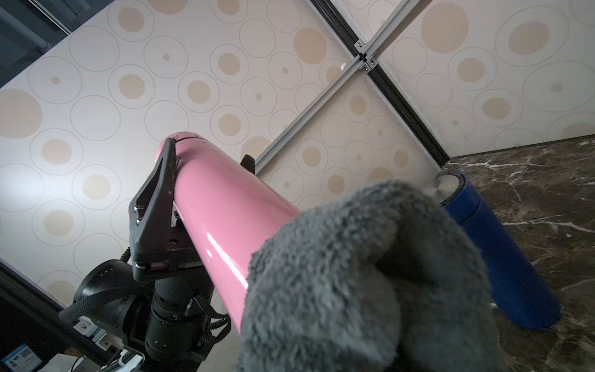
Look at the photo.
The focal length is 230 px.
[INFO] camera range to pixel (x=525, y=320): 29 cm.
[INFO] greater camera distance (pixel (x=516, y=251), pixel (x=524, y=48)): Pixel (x=524, y=48).
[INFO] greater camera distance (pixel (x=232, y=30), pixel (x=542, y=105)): Pixel (x=232, y=30).
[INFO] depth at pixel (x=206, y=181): 15 cm.
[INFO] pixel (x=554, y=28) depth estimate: 39 cm.
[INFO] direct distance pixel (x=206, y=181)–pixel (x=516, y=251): 36 cm.
